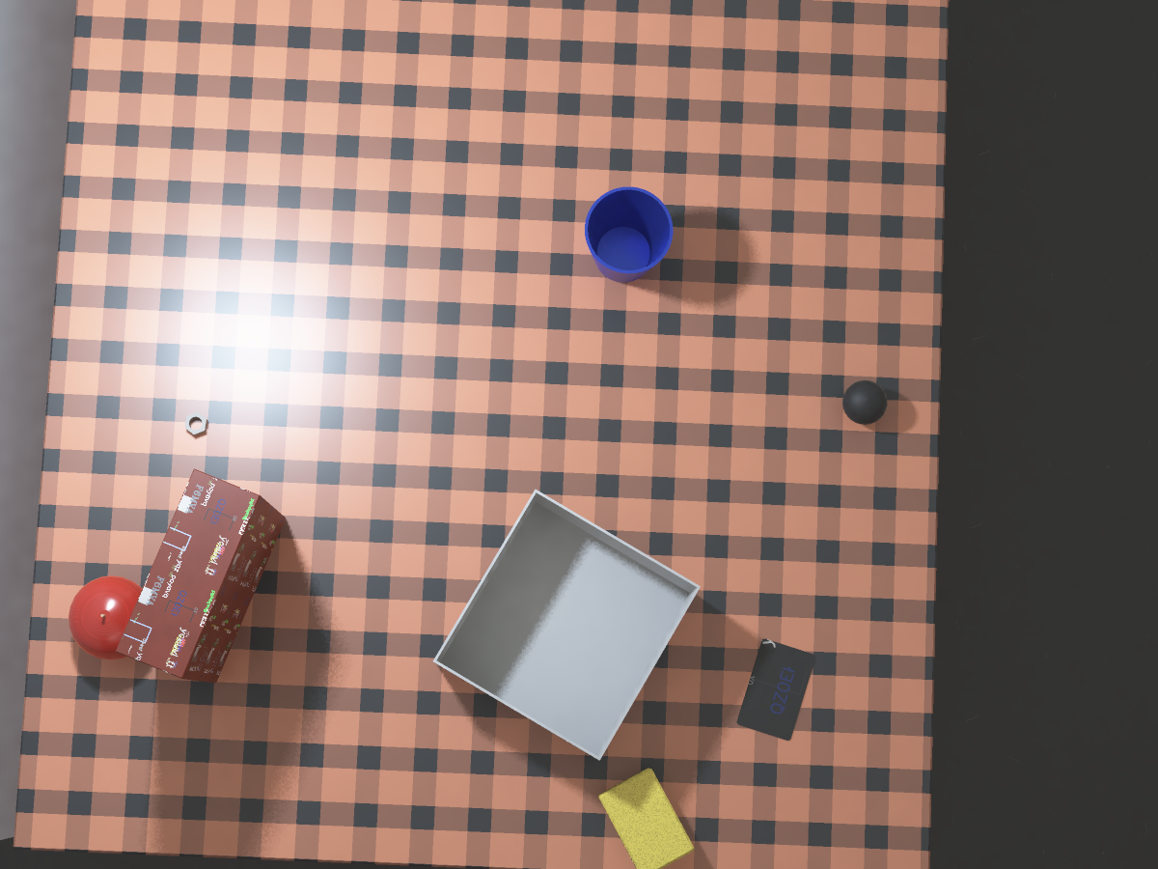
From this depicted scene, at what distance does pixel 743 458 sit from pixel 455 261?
339mm

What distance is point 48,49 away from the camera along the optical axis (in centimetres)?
239.0

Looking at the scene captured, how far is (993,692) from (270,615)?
126.5 cm

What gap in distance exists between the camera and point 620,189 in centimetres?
204.7

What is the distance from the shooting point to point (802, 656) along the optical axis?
6.888 ft

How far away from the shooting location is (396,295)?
2134 millimetres

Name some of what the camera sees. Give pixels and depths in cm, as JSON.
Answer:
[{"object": "box", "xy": [202, 579], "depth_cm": 187.8}, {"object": "ball", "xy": [865, 402], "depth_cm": 209.1}]

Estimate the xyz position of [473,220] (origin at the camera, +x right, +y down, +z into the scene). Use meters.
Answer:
(-0.103, -0.209, 2.146)

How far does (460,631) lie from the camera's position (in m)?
2.091

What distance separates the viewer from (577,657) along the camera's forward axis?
2091 mm

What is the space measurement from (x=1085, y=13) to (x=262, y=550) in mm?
1650

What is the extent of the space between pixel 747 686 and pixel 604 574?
0.173 metres

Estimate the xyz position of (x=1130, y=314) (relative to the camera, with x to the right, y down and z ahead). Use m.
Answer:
(0.772, -0.168, 3.075)

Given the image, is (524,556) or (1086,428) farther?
(1086,428)

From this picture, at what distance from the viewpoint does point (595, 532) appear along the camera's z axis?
2062 mm

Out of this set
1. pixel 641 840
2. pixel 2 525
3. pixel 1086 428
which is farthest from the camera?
pixel 1086 428

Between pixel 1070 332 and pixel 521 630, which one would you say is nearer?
pixel 521 630

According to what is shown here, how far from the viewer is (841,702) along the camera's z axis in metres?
2.096
